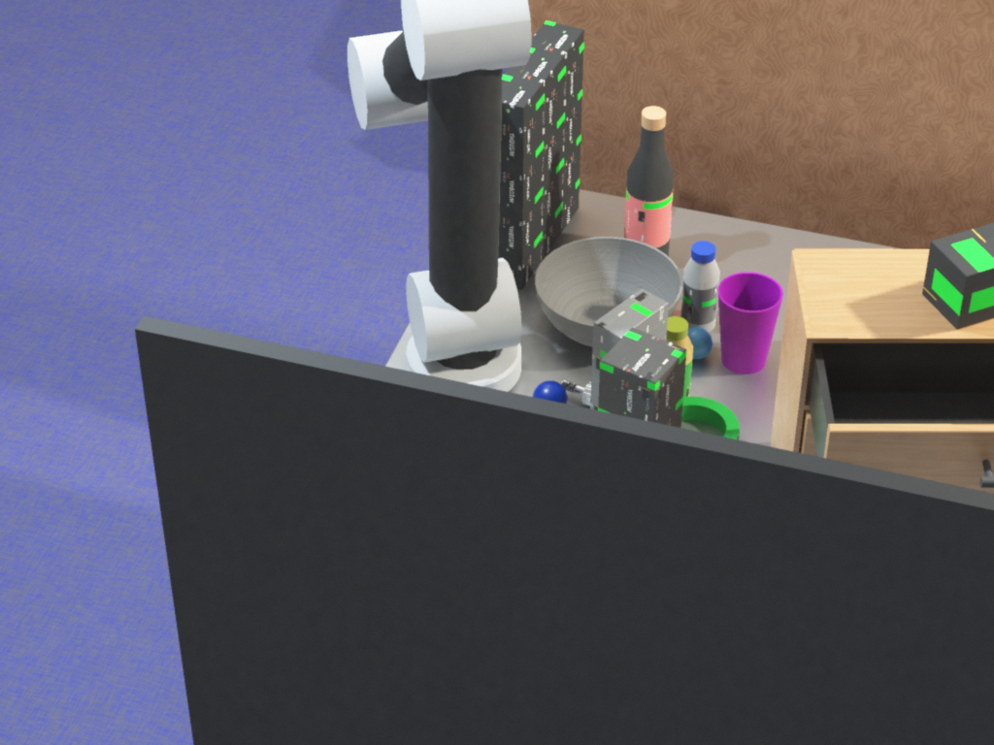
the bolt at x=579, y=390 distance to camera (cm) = 262
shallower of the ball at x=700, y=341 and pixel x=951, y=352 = pixel x=951, y=352
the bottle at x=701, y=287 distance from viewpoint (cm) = 268
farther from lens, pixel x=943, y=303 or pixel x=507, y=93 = pixel x=507, y=93
